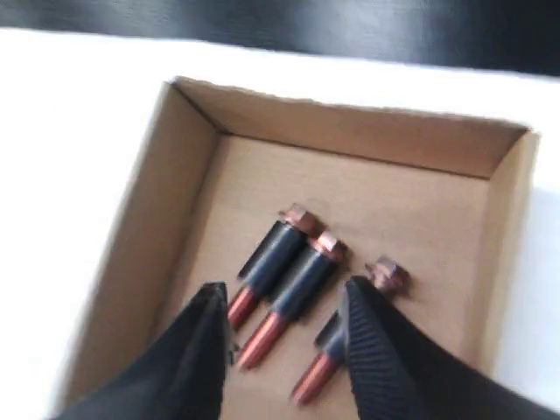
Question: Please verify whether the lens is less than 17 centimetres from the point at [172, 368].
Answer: yes

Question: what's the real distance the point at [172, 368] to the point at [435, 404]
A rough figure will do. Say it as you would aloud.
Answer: four centimetres

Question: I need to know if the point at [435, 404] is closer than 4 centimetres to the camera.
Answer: no

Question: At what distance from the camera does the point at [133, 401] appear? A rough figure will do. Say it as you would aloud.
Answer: seven centimetres

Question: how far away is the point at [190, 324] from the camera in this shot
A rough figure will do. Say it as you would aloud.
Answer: nine centimetres

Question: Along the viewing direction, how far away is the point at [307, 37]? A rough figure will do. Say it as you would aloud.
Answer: twenty-six centimetres

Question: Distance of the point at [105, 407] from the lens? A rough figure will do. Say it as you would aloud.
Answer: seven centimetres

